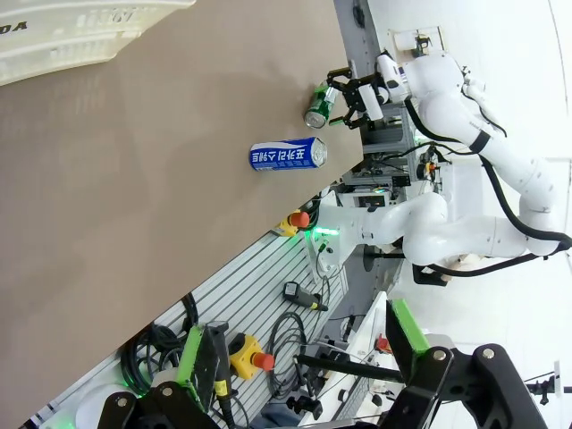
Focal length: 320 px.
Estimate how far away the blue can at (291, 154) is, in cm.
57.1
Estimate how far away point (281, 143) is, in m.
0.541
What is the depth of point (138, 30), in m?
0.269
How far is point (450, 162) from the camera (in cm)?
248.8
